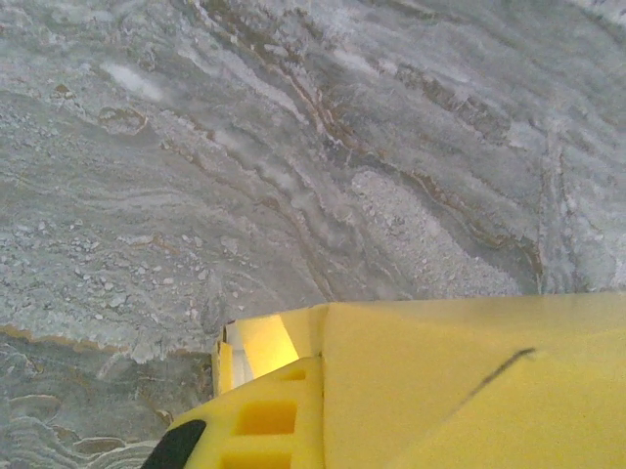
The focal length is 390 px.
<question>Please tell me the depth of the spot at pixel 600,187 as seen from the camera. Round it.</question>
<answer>37 cm</answer>
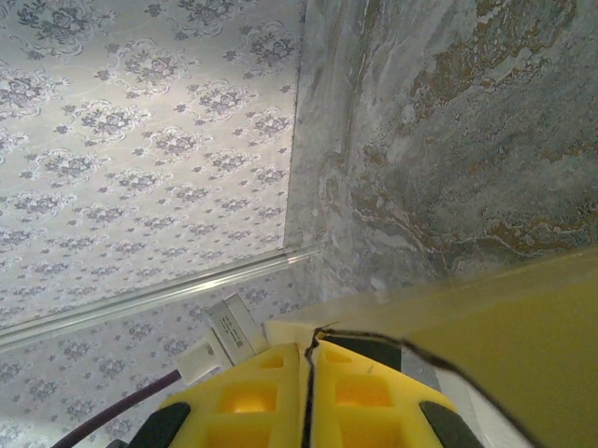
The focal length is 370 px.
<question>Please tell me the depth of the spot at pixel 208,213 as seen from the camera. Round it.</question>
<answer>64 cm</answer>
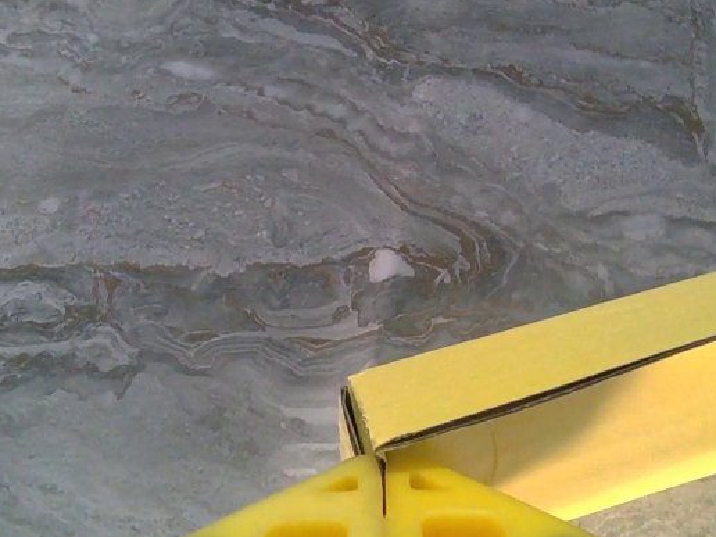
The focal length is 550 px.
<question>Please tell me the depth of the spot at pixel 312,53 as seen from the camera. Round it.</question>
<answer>34 cm</answer>
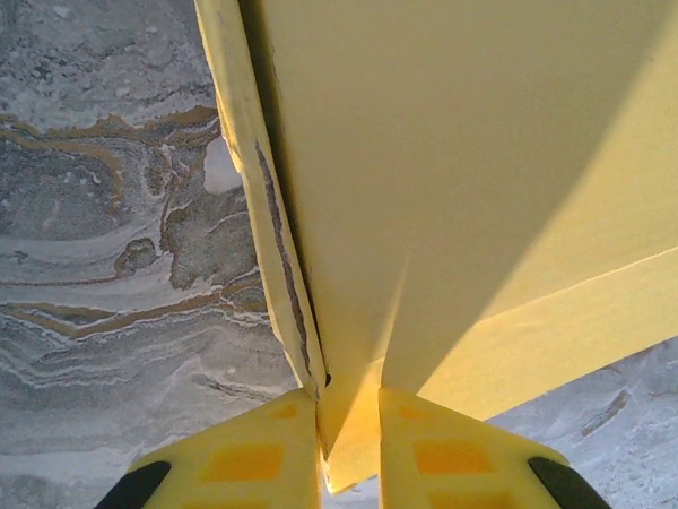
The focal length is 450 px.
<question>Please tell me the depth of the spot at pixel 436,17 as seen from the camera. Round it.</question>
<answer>11 cm</answer>
